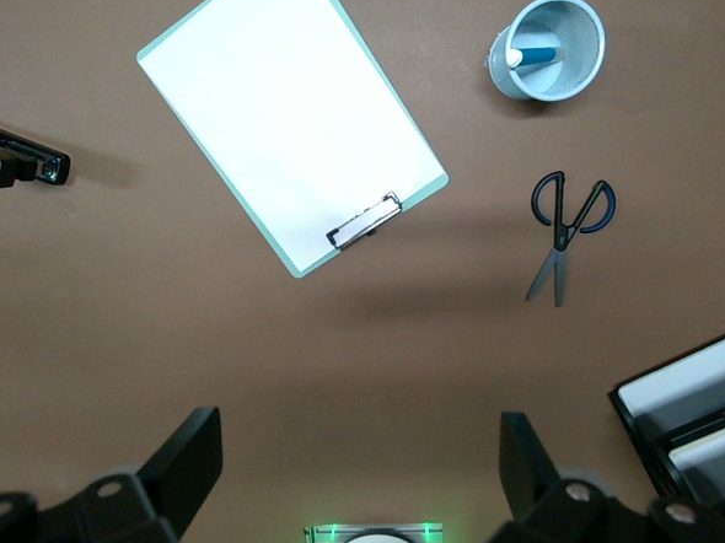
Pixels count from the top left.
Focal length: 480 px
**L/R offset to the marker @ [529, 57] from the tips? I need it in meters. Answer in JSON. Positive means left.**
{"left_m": -0.142}

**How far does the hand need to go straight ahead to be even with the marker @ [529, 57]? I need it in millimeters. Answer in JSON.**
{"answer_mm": 318}

